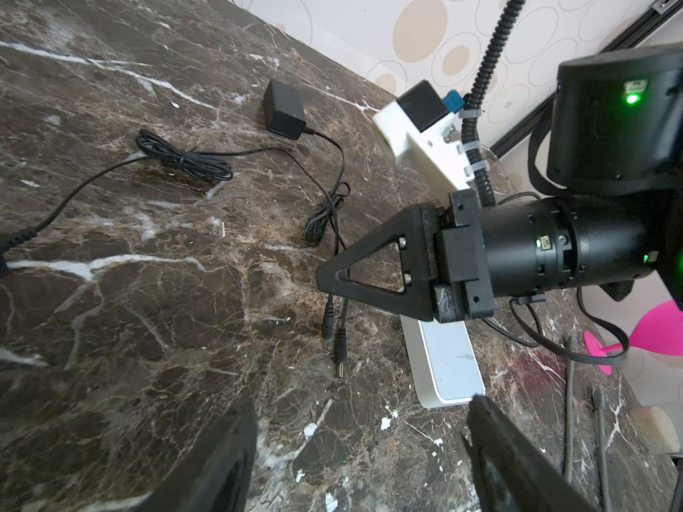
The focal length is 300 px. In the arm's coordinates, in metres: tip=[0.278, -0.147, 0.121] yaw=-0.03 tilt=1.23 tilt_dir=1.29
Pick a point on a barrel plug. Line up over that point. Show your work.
Barrel plug: at (325, 336)
Spot straight below the gripper: (238, 457)
Error right in the image ≈ 0.049 m
Error up in the image ≈ 0.075 m
Image right, in the arm's axes = (cos(yaw), sin(yaw)) = (cos(-0.03), sin(-0.03)) = (1.000, -0.030)
Image up, in the arm's axes = (-sin(yaw), cos(yaw)) = (0.030, 1.000)
Move = error right * image right + error up * image up = 0.049 * (1.000, -0.030) + 0.075 * (0.030, 1.000) = (0.051, 0.074) m
Goal = tip + move = (0.278, -0.147) + (0.051, 0.074) = (0.329, -0.073) m
Length of the move = sqrt(0.051^2 + 0.074^2) = 0.090 m
Lined up to begin with (within 0.02 m)? 0.090 >= 0.02, so no
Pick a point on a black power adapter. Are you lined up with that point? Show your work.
Black power adapter: at (282, 109)
Spot straight below the gripper: (238, 457)
Error right in the image ≈ -0.034 m (measured in the arm's xy plane; from this camera angle, the point appears right of the landing spot)
Error up in the image ≈ 0.267 m
Image right, in the arm's axes = (cos(yaw), sin(yaw)) = (cos(-0.03), sin(-0.03)) = (1.000, -0.030)
Image up, in the arm's axes = (-sin(yaw), cos(yaw)) = (0.030, 1.000)
Move = error right * image right + error up * image up = -0.034 * (1.000, -0.030) + 0.267 * (0.030, 1.000) = (-0.026, 0.268) m
Goal = tip + move = (0.278, -0.147) + (-0.026, 0.268) = (0.252, 0.121) m
Length of the move = sqrt((-0.026)^2 + 0.268^2) = 0.269 m
Lined up (within 0.02 m)? 0.269 >= 0.02, so no
